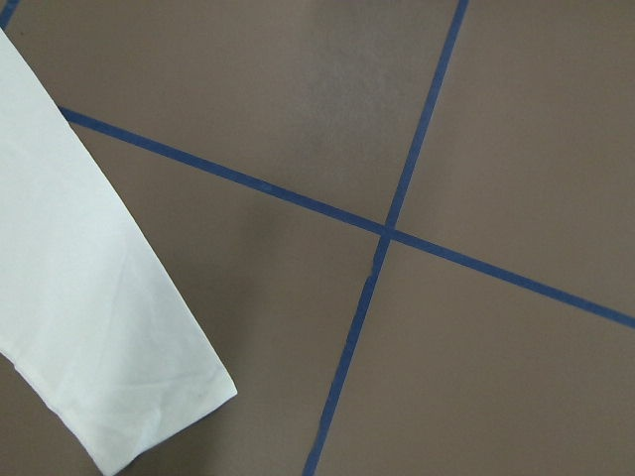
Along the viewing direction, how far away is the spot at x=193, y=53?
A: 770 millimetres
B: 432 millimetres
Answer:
B
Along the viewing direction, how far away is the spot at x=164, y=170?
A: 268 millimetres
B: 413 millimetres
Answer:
B
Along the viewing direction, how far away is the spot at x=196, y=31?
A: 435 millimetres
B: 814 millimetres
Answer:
A
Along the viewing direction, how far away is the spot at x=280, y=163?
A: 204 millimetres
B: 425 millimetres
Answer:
B
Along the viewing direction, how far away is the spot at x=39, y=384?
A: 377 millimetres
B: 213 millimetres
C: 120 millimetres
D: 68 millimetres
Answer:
A
